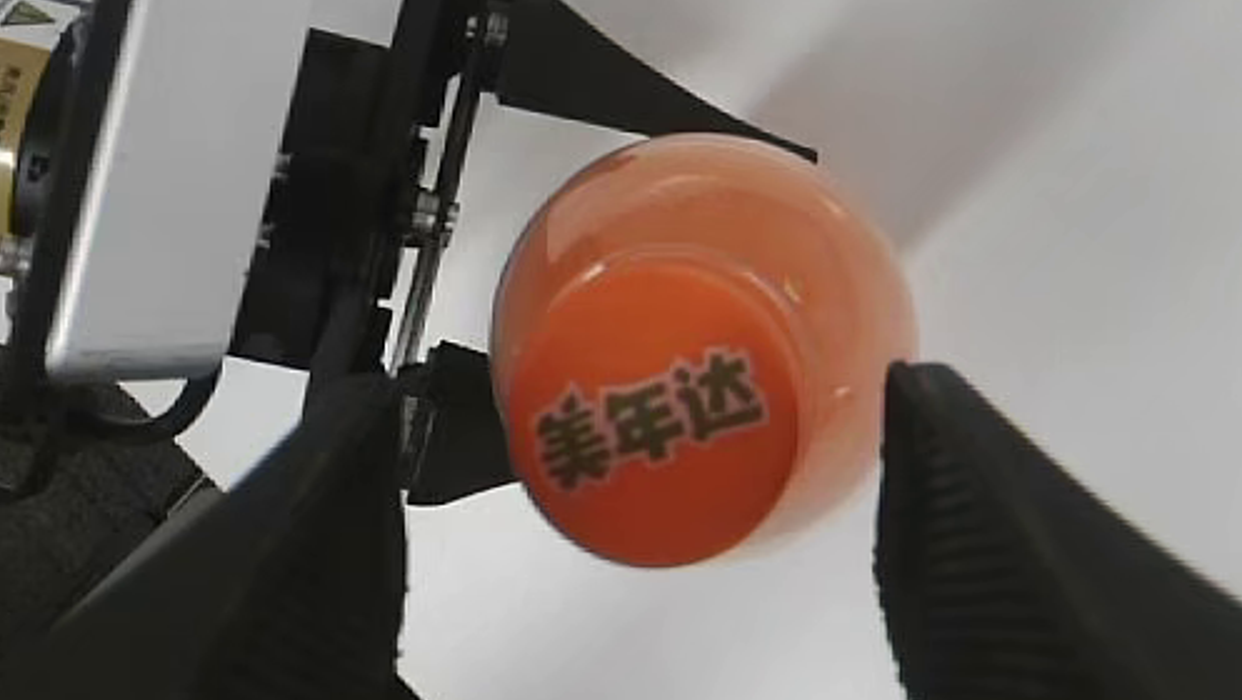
Input: Determine whether the orange cap is narrower than 0.01 metres.
Output: No
Input: Let me know the depth of the bottle.
Output: 0.118 metres
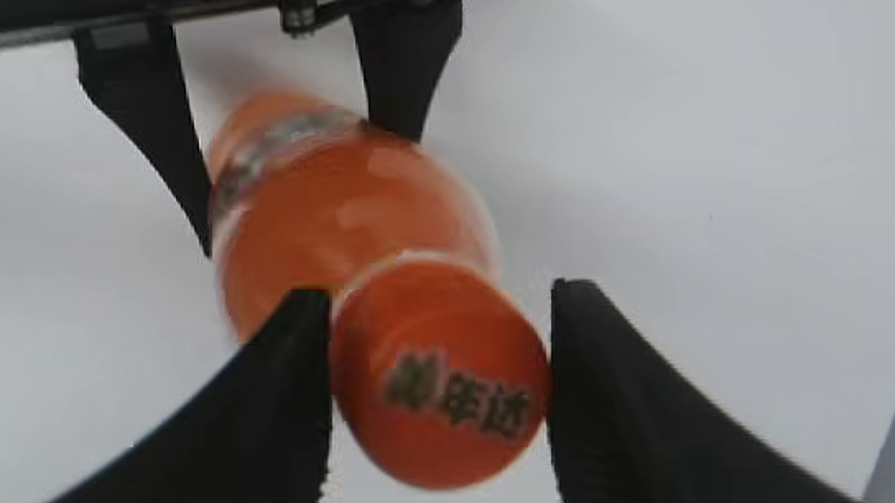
Input: Let me know the depth of the bottle at x=329, y=203.
Output: 0.164 metres
